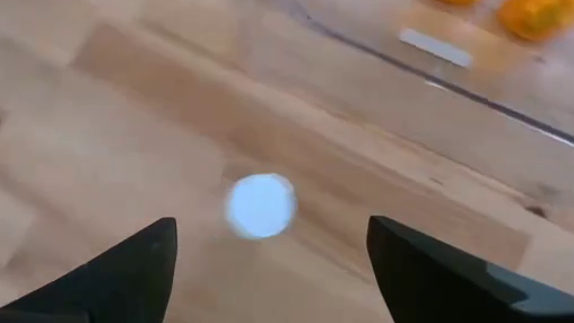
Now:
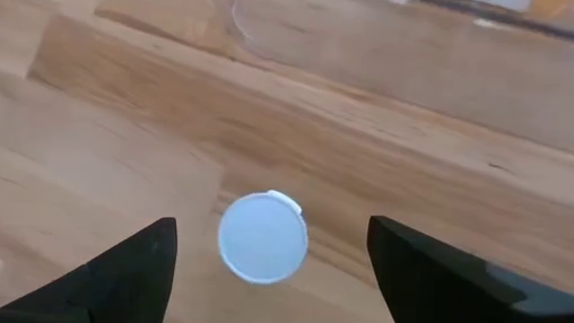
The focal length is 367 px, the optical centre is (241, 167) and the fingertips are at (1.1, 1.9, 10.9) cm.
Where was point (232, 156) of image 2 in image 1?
[235, 151]
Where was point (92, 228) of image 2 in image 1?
[112, 197]
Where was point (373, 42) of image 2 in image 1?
[353, 76]
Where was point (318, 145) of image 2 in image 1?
[305, 149]
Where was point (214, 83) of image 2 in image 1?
[228, 92]
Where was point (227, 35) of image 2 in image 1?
[244, 55]
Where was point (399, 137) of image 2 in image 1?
[367, 151]
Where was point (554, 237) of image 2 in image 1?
[474, 239]
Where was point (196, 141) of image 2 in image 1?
[207, 136]
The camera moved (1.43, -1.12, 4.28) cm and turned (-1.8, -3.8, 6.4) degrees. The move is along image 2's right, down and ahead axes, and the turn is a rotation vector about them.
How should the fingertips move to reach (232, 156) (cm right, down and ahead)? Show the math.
In image 1: (235, 151)
Lens distortion: small
Corrected for the turn = (235, 151) rotated by (1.8, 3.8, -6.4) degrees = (257, 139)
Disparity in x = 257 − 232 = 25 px
Pixels from centre = 257 − 241 = 16 px
Depth = (focal length × move right − pixels from centre × move ahead) ÷ disparity = (367 × 1.43 − 16 × 4.28) ÷ 25 = (524.81 − 68.48) ÷ 25 = 456.33 ÷ 25 = 18.3 cm
Right of the camera = (x − centre x) × depth ÷ focal length = (232 − 241) × 18.3 ÷ 367 = -0.4 cm
Down from the camera = (y − centre y) × depth ÷ focal length = (156 − 167) × 18.3 ÷ 367 = -0.5 cm
From the fingertips = (right, down, depth) − fingertips = (-0.4, -0.5, 18.3) − (1.1, 1.9, 10.9) = (-1.5, -2.4, 7.4) cm
Between the fingers? no
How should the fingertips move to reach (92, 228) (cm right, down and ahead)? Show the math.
In image 1: (112, 197)
Lens distortion: small
Corrected for the turn = (112, 197) rotated by (1.8, 3.8, -6.4) degrees = (142, 197)
Disparity in x = 142 − 92 = 50 px
Pixels from centre = 142 − 241 = -99 px
Depth = (focal length × move right − pixels from centre × move ahead) ÷ disparity = (367 × 1.43 − (-99) × 4.28) ÷ 50 = (524.81 − (-423.72)) ÷ 50 = 948.53 ÷ 50 = 19.0 cm
Right of the camera = (x − centre x) × depth ÷ focal length = (92 − 241) × 19.0 ÷ 367 = -7.7 cm
Down from the camera = (y − centre y) × depth ÷ focal length = (228 − 167) × 19.0 ÷ 367 = 3.2 cm
From the fingertips = (right, down, depth) − fingertips = (-7.7, 3.2, 19.0) − (1.1, 1.9, 10.9) = (-8.8, 1.3, 8.1) cm
Between the fingers? no
